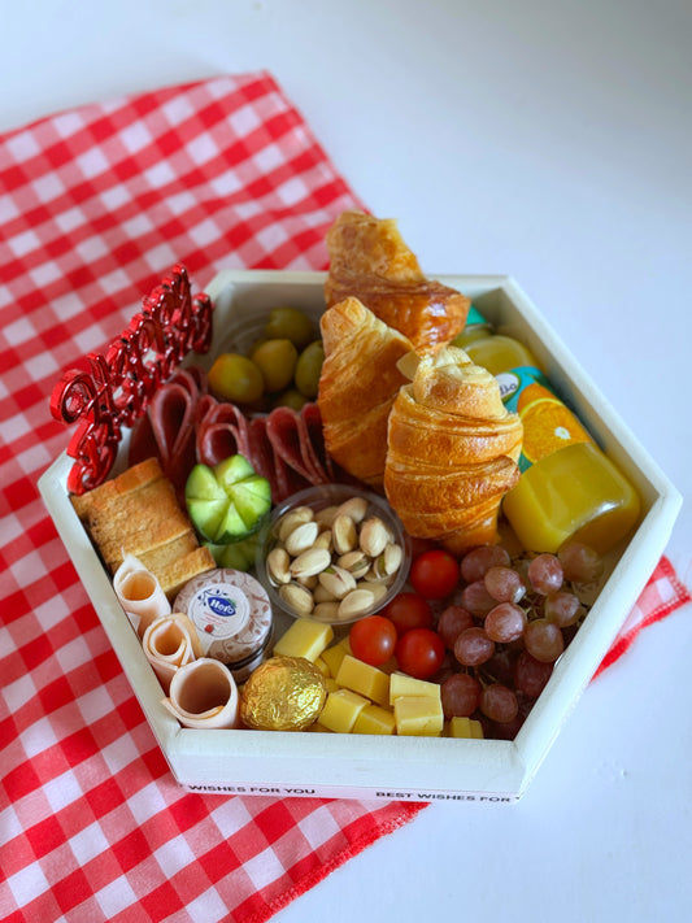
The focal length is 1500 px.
Measured across, the croissant at pixel (452, 453) comes to 5.4 centimetres.
From the image, the width of the cucumber slice at pixel (227, 500) is estimated at 3.7 centimetres.
The gold foil wrapped chocolate measures 3.6 centimetres across.
The span of the croissant at pixel (452, 453) along its longest direction is 8.4 centimetres.
From one end to the other, the salami meat arrangement is roughly 10.1 centimetres.
